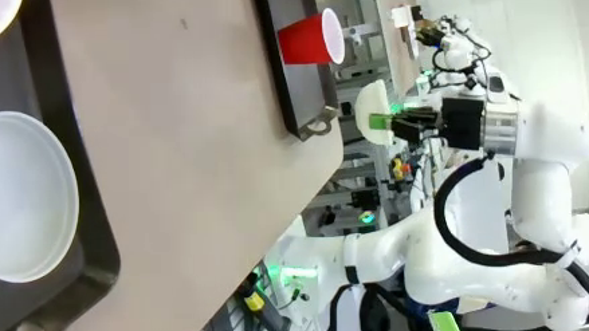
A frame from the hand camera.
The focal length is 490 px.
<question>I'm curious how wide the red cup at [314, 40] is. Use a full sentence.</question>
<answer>For the red cup at [314, 40], the width is 12.9cm.</answer>
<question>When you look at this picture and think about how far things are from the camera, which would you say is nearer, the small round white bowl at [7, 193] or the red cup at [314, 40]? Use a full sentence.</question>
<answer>Of the small round white bowl at [7, 193] and the red cup at [314, 40], nearest the camera position is the small round white bowl.</answer>
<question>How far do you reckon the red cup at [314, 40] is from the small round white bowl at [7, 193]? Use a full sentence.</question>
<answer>The direct distance between the red cup at [314, 40] and the small round white bowl at [7, 193] works out to 69.3cm.</answer>
